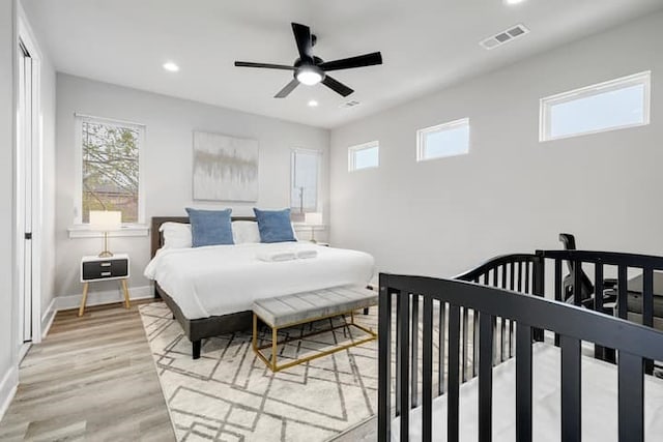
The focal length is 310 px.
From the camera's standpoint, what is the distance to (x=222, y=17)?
255 centimetres

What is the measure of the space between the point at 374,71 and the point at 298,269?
2.30m

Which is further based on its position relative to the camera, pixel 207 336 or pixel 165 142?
pixel 165 142

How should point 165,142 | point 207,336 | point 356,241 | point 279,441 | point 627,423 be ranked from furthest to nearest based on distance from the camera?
point 356,241 > point 165,142 > point 207,336 > point 279,441 > point 627,423

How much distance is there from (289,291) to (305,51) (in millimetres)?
2080

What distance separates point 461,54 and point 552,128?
3.74ft

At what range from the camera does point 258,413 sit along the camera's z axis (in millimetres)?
1843

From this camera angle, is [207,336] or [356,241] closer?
[207,336]

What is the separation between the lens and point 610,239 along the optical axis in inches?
104

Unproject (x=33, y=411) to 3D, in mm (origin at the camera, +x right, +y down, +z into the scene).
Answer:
(-1724, 1104, 1823)

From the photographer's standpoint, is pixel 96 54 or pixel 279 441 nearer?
pixel 279 441

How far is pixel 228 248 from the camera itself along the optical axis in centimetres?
371

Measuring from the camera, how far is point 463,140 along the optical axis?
383 cm

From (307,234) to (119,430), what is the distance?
416 cm

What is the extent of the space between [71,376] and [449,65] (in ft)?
13.9

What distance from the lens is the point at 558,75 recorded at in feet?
9.55

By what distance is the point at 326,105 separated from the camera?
14.9 feet

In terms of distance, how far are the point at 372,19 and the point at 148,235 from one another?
3.72 m

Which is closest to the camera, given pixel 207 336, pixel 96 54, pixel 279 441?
pixel 279 441

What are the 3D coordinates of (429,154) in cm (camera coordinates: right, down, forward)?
(131, -89, 421)

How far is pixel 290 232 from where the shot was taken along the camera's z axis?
4531 millimetres

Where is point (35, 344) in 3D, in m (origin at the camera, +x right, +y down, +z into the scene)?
(-2.56, 1.07, 2.72)

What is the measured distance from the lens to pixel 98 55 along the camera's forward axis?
321 centimetres
